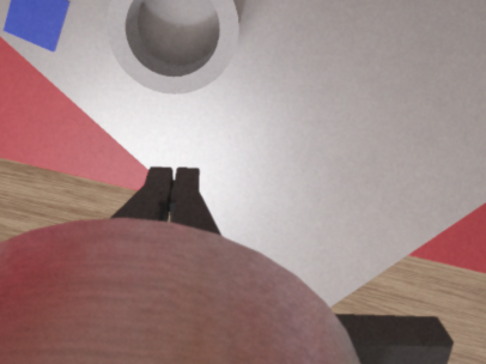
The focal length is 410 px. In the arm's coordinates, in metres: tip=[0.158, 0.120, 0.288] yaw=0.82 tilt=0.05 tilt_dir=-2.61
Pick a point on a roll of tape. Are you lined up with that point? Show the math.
Roll of tape: at (134, 46)
Where the gripper would land: (210, 48)
Gap right in the picture: about -0.063 m
Gap up in the picture: about 0.006 m
Picture right, in the arm's axes = (cos(yaw), sin(yaw)) = (cos(0.82), sin(0.82)) = (0.682, 0.731)
Picture up, in the arm's axes = (-sin(yaw), cos(yaw)) = (-0.731, 0.682)
Move = gap right * picture right + gap up * picture up = -0.063 * (0.682, 0.731) + 0.006 * (-0.731, 0.682) = (-0.047, -0.042) m
New position = tip + move = (0.158, 0.120) + (-0.047, -0.042) = (0.111, 0.078) m
Length of the move = sqrt((-0.047)^2 + (-0.042)^2) = 0.063 m
Lined up (within 0.02 m)? 0.063 >= 0.02, so no
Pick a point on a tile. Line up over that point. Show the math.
Tile: at (36, 14)
Where the gripper would land: (210, 48)
Gap right in the picture: about -0.160 m
Gap up in the picture: about 0.027 m
Picture right, in the arm's axes = (cos(yaw), sin(yaw)) = (cos(0.82), sin(0.82)) = (0.682, 0.731)
Picture up, in the arm's axes = (-sin(yaw), cos(yaw)) = (-0.731, 0.682)
Move = gap right * picture right + gap up * picture up = -0.160 * (0.682, 0.731) + 0.027 * (-0.731, 0.682) = (-0.129, -0.099) m
New position = tip + move = (0.158, 0.120) + (-0.129, -0.099) = (0.029, 0.021) m
Length of the move = sqrt((-0.129)^2 + (-0.099)^2) = 0.163 m
Lined up before the move (within 0.02 m)? 0.163 >= 0.02, so no
